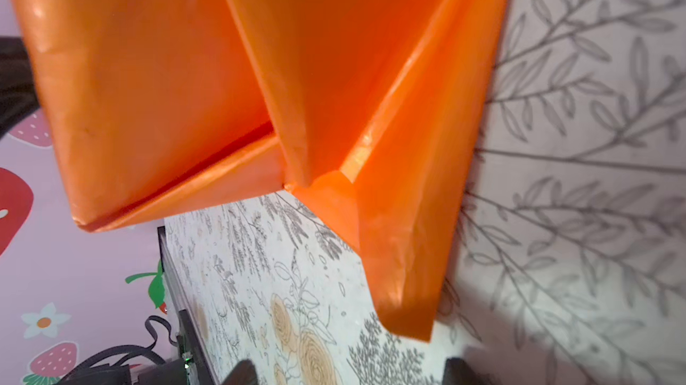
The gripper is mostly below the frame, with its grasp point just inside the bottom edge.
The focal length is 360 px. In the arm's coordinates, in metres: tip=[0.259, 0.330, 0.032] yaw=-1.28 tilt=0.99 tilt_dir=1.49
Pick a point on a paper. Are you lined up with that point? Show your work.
Paper: at (316, 6)
Where the gripper would land if lowered vertically: (419, 351)
Offset right in the picture ≈ 0.013 m (measured in the arm's xy plane; from this camera angle, the point appears left of the landing spot)
Offset up in the picture ≈ 0.084 m
Picture right, in the arm's axes = (cos(yaw), sin(yaw)) = (cos(-1.28), sin(-1.28)) = (0.287, -0.958)
Picture up, in the arm's axes = (-sin(yaw), cos(yaw)) = (0.958, 0.287)
Move = offset right * picture right + offset up * picture up = 0.013 * (0.287, -0.958) + 0.084 * (0.958, 0.287) = (0.084, 0.012) m
Goal = tip + move = (0.259, 0.330) + (0.084, 0.012) = (0.343, 0.342) m
Length of the move = sqrt(0.084^2 + 0.012^2) = 0.085 m
Lined up (within 0.02 m)? 0.085 >= 0.02, so no
